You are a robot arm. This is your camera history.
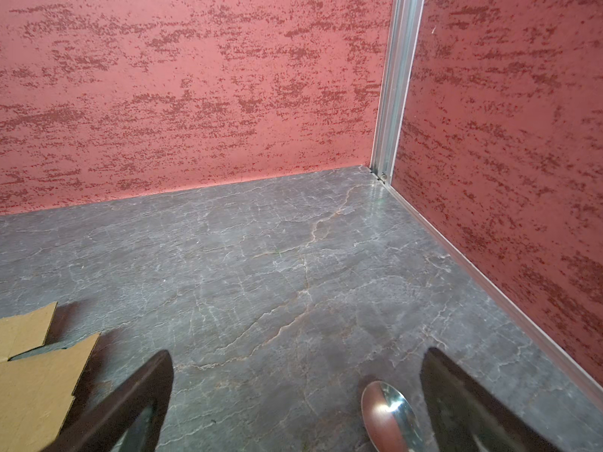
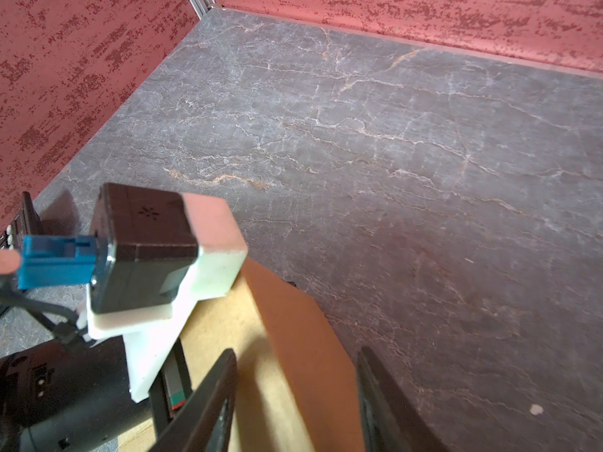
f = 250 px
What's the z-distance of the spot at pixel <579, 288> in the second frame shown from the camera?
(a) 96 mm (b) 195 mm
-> b
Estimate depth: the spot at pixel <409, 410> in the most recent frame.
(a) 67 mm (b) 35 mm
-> a
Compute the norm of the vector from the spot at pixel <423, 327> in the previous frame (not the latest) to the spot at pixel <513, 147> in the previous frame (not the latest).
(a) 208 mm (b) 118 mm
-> a
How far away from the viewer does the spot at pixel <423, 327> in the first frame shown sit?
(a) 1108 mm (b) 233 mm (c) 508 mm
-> b
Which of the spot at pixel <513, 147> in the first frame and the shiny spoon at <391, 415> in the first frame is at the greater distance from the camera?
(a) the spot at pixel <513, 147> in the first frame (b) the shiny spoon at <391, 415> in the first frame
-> a
